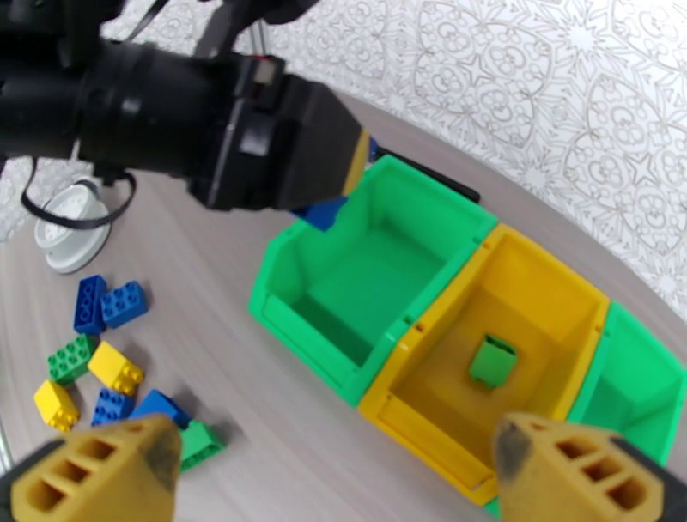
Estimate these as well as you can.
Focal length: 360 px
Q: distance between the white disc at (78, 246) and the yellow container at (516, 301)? Approximately 48.8 cm.
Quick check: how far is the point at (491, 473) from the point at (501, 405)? Approximately 7.8 cm.
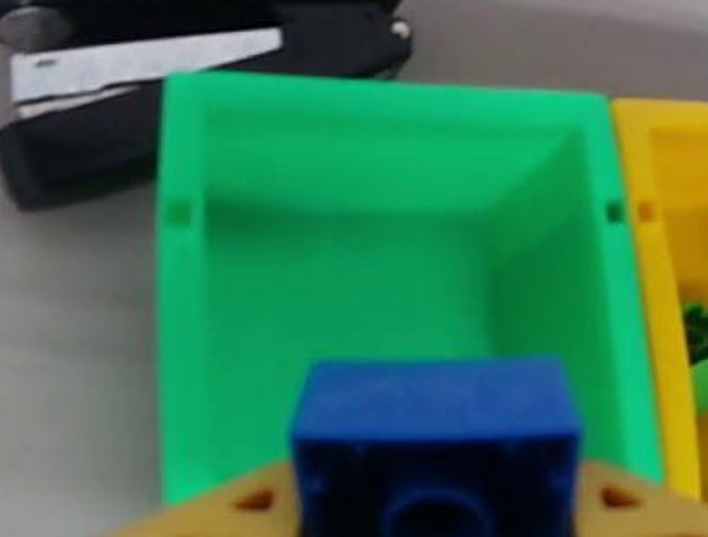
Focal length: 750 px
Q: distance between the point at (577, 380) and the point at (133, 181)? Approximately 14.7 cm.
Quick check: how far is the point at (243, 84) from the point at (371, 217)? Approximately 8.9 cm.
